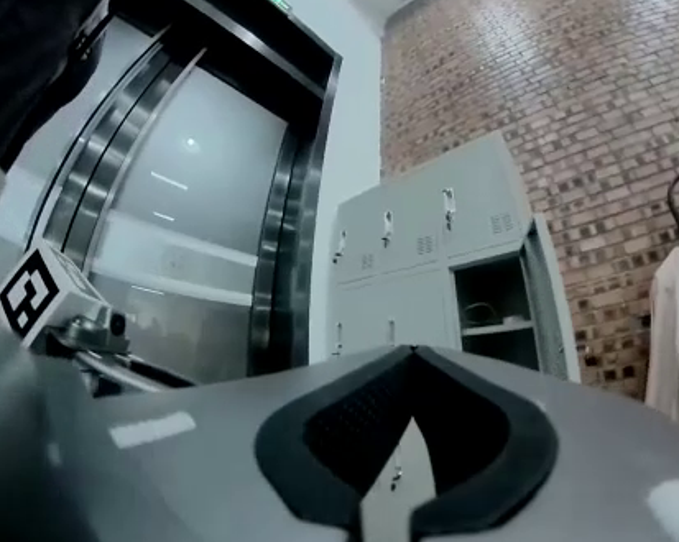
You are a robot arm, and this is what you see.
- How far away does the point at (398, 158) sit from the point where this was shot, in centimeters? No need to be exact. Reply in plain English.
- The point at (398, 158) is at a depth of 165 centimeters.
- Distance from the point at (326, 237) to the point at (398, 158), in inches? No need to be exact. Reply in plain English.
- The estimated distance from the point at (326, 237) to the point at (398, 158) is 33 inches.
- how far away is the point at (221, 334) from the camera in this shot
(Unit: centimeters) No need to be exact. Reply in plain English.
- From the lens, the point at (221, 334) is about 114 centimeters away.
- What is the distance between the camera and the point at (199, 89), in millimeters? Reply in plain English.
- The point at (199, 89) lies at roughly 1265 millimeters from the camera.
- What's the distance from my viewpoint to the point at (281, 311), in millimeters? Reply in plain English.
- Measured from the camera, the point at (281, 311) is 1223 millimeters away.
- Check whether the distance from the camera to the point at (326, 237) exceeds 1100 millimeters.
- yes
